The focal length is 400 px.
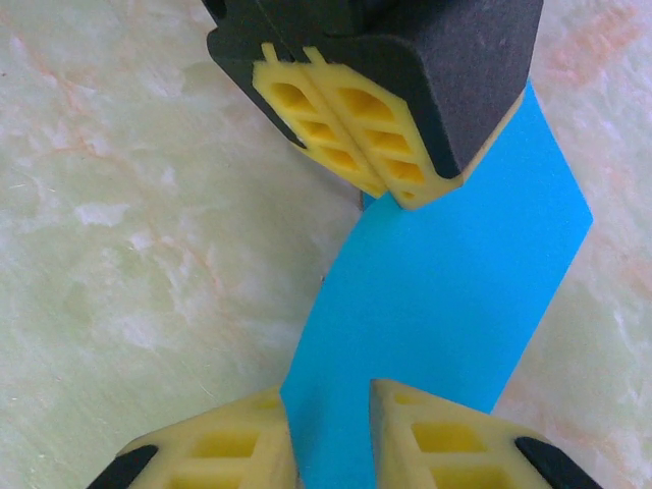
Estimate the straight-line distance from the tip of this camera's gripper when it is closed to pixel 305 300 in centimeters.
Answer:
5.1

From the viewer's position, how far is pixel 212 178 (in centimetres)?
14.1

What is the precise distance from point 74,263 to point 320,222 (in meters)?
0.082

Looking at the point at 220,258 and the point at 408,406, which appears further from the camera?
the point at 220,258

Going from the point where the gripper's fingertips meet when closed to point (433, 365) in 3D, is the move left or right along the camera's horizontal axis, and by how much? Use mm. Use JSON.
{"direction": "right", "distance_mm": 33}

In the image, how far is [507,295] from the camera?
15.9 cm

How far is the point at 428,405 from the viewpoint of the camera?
0.076m

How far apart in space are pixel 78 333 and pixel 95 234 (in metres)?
0.030

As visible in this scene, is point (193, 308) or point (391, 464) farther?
point (193, 308)

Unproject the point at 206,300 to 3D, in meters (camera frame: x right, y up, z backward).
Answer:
(-0.040, -0.018, -0.128)

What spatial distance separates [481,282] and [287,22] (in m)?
0.119

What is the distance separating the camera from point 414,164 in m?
0.093

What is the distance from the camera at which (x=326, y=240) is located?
15.0cm

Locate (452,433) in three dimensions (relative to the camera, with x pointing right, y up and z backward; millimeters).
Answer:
(23, -34, -72)

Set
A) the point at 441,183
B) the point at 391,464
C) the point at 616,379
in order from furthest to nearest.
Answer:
the point at 616,379 > the point at 441,183 > the point at 391,464

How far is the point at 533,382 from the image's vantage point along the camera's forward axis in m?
0.166

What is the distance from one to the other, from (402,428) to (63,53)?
0.517 feet

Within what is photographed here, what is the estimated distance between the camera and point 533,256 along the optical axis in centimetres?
17.1

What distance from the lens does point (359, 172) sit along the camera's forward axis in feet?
0.349

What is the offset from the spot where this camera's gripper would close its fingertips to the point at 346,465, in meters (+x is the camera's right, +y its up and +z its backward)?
(0.003, -0.027, -0.021)

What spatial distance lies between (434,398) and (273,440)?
33mm

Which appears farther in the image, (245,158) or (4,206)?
(245,158)

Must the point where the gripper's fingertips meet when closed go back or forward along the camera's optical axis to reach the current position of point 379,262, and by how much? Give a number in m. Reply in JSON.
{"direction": "forward", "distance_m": 0.022}

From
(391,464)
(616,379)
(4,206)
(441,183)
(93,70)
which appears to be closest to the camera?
(391,464)

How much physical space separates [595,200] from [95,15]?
25.4cm

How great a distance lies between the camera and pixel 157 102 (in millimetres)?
142

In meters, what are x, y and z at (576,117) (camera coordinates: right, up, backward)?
(0.149, 0.077, -0.237)
